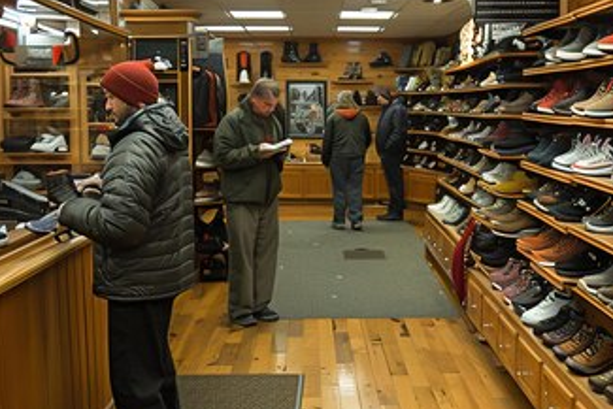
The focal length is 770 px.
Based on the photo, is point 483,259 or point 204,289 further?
point 204,289

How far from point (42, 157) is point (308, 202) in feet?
29.5

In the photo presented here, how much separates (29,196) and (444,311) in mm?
3586

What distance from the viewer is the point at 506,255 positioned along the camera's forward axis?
509cm

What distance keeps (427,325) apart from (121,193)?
342 centimetres

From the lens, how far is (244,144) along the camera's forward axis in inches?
204

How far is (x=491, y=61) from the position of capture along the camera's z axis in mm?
6094

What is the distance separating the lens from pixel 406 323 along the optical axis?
5666mm

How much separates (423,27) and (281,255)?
451 cm

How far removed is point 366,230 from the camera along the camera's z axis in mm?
9644

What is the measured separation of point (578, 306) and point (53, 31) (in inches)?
113

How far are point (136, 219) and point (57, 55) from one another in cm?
132

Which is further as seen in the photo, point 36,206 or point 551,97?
point 551,97

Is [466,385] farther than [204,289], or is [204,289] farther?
[204,289]

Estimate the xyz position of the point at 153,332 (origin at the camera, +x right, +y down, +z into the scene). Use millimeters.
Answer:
(-567, 478, 2915)

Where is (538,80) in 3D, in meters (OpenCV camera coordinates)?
(1.51, -0.81, 4.97)

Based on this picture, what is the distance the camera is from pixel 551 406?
3.44m

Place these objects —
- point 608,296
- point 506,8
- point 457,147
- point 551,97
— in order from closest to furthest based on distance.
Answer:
point 608,296 < point 551,97 < point 506,8 < point 457,147

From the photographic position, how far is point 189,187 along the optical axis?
307 centimetres

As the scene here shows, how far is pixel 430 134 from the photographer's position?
10827mm

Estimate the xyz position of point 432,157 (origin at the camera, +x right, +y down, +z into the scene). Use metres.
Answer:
(1.82, -0.68, 11.00)

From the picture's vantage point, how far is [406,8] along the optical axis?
860cm

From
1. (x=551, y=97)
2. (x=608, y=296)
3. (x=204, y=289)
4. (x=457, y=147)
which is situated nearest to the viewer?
(x=608, y=296)
